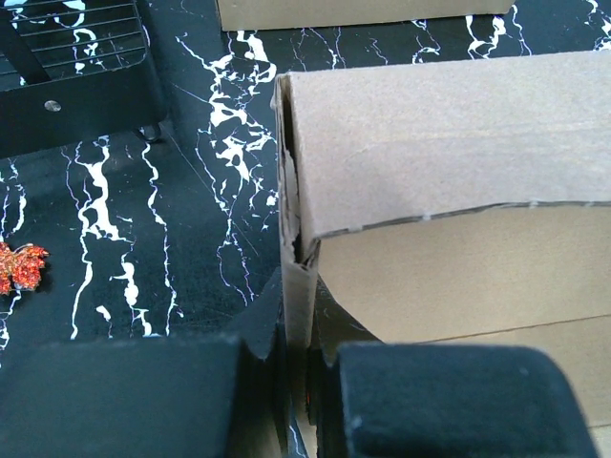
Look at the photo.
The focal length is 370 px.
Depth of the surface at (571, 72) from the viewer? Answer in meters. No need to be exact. ~0.11 meters
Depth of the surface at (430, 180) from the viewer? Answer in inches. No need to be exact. ~3 inches
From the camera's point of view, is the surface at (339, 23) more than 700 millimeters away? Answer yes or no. no
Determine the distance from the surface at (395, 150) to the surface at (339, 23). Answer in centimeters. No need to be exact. ~28 centimeters
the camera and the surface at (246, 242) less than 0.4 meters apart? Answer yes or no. yes
